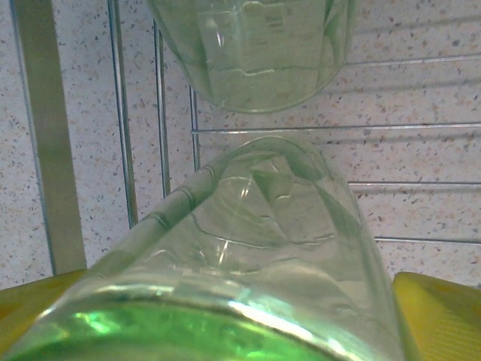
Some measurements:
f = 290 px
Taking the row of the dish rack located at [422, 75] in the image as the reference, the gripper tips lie below it.
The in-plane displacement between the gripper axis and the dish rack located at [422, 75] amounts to 98 millimetres to the right and 51 millimetres up.
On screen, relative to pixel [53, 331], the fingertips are higher.
